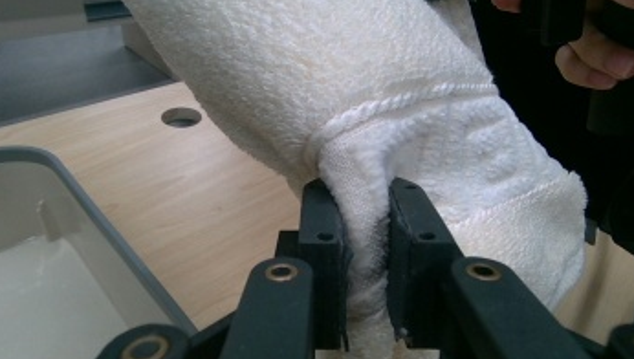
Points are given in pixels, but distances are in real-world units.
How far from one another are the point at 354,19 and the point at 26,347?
0.299 meters

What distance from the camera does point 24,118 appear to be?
4.593ft

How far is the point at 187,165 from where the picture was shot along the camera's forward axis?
436 millimetres

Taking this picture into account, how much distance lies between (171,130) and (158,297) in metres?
0.311

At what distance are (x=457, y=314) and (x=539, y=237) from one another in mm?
76

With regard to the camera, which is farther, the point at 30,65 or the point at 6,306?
the point at 30,65

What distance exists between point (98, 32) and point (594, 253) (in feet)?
7.629

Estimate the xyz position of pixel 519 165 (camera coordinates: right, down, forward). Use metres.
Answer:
(0.068, -0.005, 0.133)

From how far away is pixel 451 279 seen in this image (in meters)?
0.070

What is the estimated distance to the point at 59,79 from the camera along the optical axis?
1.632m

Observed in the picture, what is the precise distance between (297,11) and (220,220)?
301 millimetres

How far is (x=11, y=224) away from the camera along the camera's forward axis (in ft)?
1.016

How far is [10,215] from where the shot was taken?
0.306 m

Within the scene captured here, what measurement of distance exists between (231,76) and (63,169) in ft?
0.734

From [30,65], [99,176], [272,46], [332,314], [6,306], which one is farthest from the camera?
[30,65]

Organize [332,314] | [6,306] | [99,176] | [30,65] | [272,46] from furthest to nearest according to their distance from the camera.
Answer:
[30,65] → [99,176] → [6,306] → [272,46] → [332,314]

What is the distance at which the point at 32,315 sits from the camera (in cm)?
27.9

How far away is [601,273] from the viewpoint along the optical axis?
400 millimetres

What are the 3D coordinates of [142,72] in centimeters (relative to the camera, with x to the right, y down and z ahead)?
(-78.0, -47.8, 178.1)

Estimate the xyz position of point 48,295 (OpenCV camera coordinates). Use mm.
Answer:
(-199, 86, 293)

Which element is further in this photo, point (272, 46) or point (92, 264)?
point (92, 264)

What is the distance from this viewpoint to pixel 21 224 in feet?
1.032

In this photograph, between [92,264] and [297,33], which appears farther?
[92,264]
